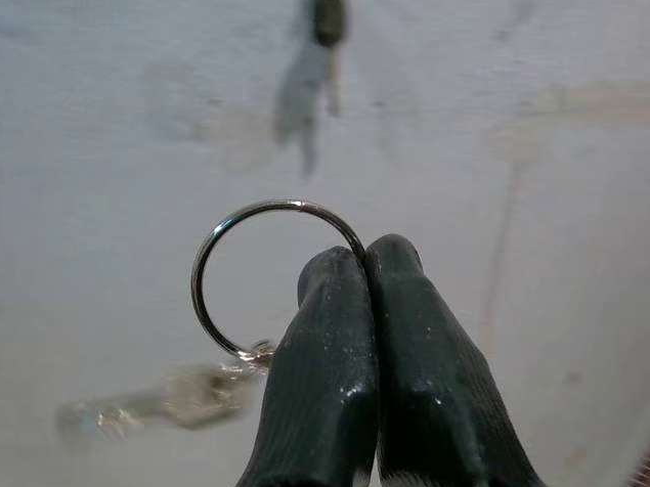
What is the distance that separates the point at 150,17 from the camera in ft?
0.820

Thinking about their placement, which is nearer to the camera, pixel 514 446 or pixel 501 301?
pixel 514 446

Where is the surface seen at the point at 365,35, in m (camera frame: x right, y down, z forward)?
(0.027, -0.137, 0.270)

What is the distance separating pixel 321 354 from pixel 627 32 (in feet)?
1.163

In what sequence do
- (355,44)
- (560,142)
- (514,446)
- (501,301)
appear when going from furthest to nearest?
(501,301)
(560,142)
(355,44)
(514,446)

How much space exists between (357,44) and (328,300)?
247mm

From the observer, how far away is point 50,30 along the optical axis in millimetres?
246

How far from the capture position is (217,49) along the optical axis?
0.264 metres

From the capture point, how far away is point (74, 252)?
326 millimetres

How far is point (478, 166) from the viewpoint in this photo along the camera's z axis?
33.6 cm

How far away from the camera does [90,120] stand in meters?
0.277

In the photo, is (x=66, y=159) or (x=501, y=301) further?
(x=501, y=301)

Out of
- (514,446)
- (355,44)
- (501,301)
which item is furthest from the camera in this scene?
(501,301)

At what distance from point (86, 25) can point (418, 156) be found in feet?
0.778

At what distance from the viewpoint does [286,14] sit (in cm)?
25.7

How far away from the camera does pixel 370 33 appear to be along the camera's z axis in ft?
0.886

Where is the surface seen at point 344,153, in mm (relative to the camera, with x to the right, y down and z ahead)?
(15, -68, 312)

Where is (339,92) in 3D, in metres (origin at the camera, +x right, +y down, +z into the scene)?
(0.010, -0.105, 0.287)

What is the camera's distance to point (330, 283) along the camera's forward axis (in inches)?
2.97

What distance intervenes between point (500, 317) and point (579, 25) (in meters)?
0.269

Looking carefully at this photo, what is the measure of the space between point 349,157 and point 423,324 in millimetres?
259
